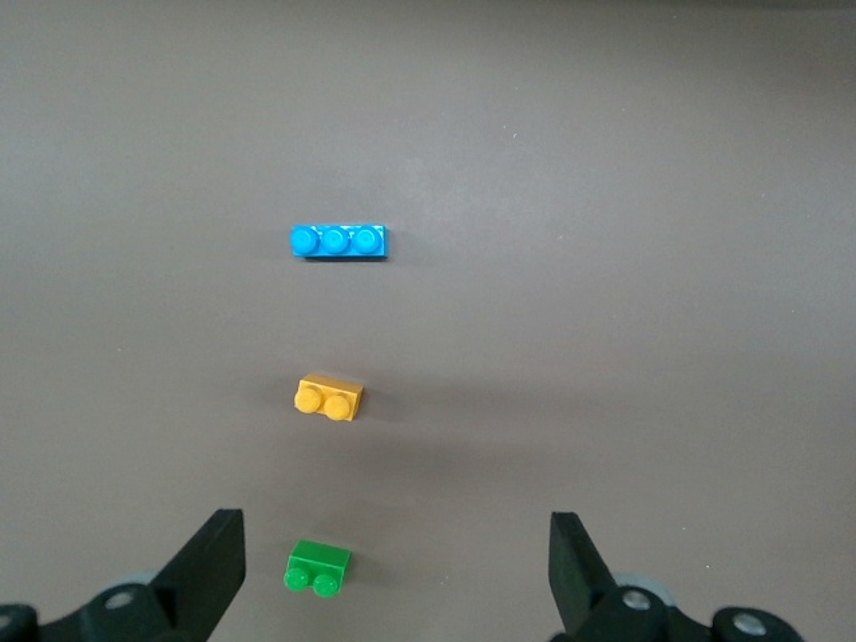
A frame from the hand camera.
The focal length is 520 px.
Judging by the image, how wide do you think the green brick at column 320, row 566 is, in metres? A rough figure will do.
0.06 m

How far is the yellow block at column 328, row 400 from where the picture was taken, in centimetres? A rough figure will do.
53 cm

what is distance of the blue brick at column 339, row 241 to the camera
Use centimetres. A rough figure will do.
52 cm

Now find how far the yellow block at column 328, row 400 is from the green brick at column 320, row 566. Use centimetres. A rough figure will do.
19 cm

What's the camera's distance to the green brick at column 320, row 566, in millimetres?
563 mm

